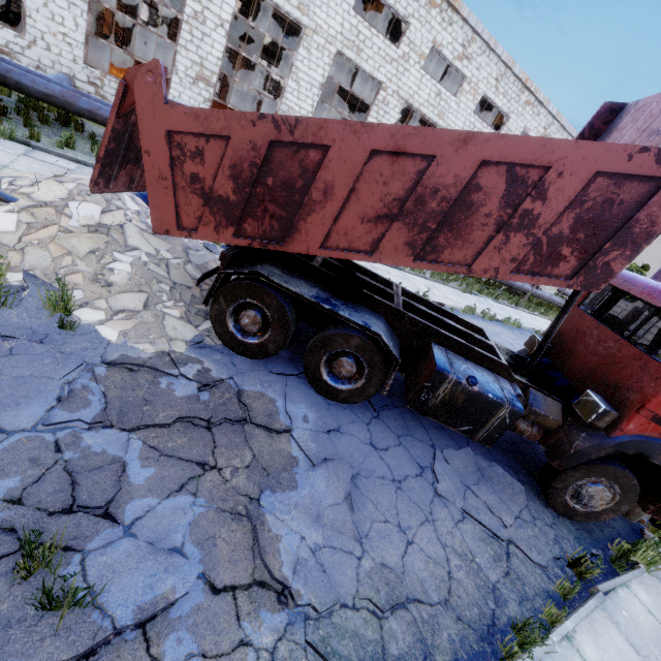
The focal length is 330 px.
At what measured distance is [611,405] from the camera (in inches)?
189

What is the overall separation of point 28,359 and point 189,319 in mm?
2051

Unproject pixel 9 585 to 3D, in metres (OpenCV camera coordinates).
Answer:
(-2.15, 1.70, 2.21)

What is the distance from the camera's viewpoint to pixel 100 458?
3.08 m

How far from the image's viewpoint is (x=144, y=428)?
355 cm

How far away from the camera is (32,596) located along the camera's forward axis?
2205mm

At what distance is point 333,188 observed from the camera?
3781 mm

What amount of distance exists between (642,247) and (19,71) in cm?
1455

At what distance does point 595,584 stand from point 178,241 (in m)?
8.63

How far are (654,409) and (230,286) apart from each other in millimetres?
5921

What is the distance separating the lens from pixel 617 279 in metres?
5.83

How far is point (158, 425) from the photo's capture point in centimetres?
362

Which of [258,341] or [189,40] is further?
[189,40]

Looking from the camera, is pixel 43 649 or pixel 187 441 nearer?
pixel 43 649

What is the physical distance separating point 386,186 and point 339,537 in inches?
152

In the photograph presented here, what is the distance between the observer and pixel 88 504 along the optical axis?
8.89 feet

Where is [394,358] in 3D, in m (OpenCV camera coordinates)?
(0.90, 0.40, 4.70)

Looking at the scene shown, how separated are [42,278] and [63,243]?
0.59 meters

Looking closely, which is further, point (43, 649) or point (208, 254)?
point (208, 254)

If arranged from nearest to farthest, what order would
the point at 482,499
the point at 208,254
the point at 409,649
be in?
the point at 409,649
the point at 482,499
the point at 208,254

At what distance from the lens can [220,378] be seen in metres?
4.57

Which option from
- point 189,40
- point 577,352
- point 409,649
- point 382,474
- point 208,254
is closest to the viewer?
point 409,649

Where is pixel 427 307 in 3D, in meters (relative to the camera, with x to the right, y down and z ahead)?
(1.87, -0.45, 6.40)
